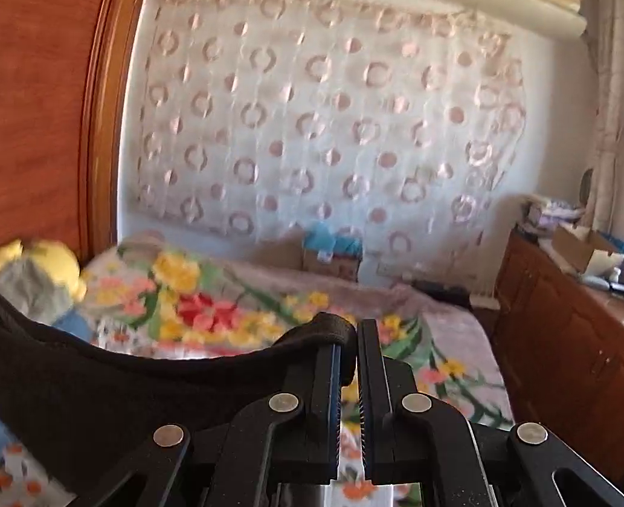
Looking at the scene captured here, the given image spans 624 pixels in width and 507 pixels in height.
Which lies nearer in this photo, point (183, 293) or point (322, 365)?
point (322, 365)

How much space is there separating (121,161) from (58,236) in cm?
117.9

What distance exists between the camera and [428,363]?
1076mm

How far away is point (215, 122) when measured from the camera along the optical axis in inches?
78.62

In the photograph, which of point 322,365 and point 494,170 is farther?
point 494,170

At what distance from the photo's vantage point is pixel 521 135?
5.819 ft

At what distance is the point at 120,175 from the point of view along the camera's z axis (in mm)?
2160

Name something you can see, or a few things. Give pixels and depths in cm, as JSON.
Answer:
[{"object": "curtain", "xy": [325, 125], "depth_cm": 192.6}]

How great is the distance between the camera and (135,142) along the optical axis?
82.65 inches

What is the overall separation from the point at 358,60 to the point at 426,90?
38.9cm

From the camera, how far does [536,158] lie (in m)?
1.80

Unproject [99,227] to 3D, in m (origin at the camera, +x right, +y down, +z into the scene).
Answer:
(-1.027, -0.114, 1.629)

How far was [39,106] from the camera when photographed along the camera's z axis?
35.01 inches

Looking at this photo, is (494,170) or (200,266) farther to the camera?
(494,170)

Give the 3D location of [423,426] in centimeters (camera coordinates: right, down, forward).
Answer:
(2.3, 3.7, 7.3)

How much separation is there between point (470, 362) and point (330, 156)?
1.30 metres

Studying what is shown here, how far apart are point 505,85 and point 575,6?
25.61 inches

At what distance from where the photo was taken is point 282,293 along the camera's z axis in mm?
1343
